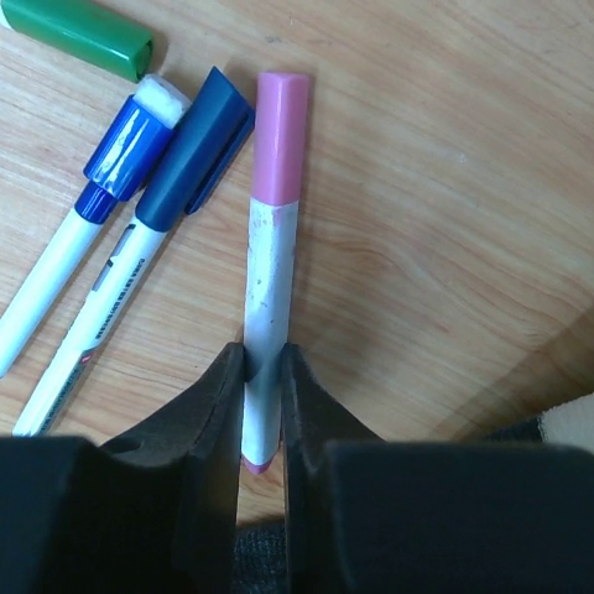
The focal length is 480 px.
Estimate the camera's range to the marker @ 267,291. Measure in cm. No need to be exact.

Its depth is about 13cm.

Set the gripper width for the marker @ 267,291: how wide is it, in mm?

13mm or so.

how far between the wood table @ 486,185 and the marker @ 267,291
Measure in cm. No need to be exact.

Roughly 6cm in a straight line.

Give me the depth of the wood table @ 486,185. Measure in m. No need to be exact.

The wood table @ 486,185 sits about 0.13m away.

